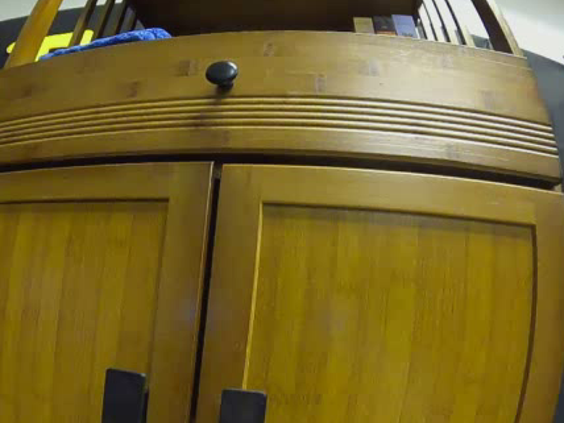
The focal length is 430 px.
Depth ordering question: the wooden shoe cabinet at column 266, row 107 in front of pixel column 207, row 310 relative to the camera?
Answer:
no
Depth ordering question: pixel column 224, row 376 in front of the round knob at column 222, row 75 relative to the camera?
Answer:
yes
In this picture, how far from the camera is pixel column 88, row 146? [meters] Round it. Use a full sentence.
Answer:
Pixel column 88, row 146 is at a depth of 0.35 m.
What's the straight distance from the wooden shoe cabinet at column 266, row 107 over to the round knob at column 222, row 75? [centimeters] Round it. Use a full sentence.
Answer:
The Euclidean distance from the wooden shoe cabinet at column 266, row 107 to the round knob at column 222, row 75 measures 5 cm.
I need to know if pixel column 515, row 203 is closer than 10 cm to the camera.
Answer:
no
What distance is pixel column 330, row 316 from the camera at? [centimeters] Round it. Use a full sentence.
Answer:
The camera sees pixel column 330, row 316 at a depth of 29 cm.
